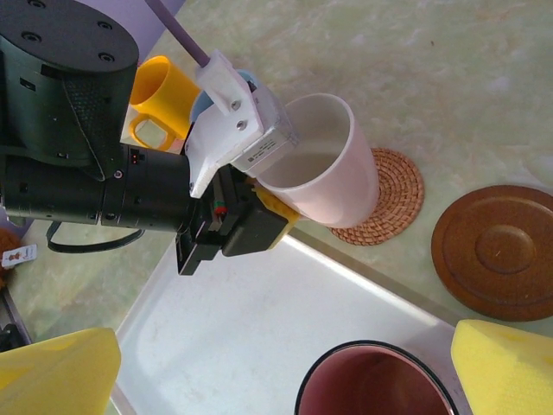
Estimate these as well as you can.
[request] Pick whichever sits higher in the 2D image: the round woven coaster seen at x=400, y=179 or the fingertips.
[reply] the round woven coaster seen at x=400, y=179
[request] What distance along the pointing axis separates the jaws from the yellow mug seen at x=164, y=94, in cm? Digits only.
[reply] 38.3
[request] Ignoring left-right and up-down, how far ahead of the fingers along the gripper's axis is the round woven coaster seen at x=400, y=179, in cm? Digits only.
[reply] 24.5
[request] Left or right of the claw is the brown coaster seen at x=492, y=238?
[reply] right
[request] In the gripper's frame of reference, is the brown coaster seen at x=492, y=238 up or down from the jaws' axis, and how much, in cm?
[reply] 6.6 down
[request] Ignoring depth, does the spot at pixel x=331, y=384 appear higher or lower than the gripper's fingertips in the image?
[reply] lower
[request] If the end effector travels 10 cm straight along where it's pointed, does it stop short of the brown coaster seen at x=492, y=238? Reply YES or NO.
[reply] YES
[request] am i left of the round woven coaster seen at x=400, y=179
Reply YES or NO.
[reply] YES
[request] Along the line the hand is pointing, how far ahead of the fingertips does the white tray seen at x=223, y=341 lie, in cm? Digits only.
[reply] 20.0
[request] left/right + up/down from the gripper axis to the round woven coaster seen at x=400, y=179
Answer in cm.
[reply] 11.8 to the right, then 4.2 down
